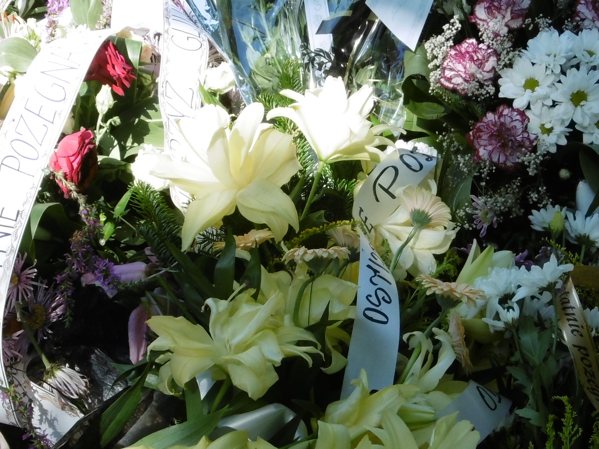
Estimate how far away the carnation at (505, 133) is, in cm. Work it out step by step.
Edges: (477, 157), (525, 114)
Physical span ≈ 7.0 cm
Span in the image = √((525 - 477)² + (157 - 114)²) = 64 px
Focal length ≈ 1490 px
Distance = focal length · physical span / span in the image = 1490 · 7.0 / 64 = 163.0 cm
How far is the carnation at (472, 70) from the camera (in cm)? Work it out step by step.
Edges: (441, 67), (496, 67)
Physical span ≈ 6.4 cm
Span in the image = 496 - 441 = 55 px
Distance = focal length · physical span / span in the image = 1490 · 6.4 / 55 = 173.4 cm
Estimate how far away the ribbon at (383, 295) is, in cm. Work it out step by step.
Edges: (396, 146), (348, 394)
Physical span ≈ 26.5 cm
Span in the image = √((396 - 348)² + (394 - 146)²) = 253 px
Distance = focal length · physical span / span in the image = 1490 · 26.5 / 253 = 156.1 cm
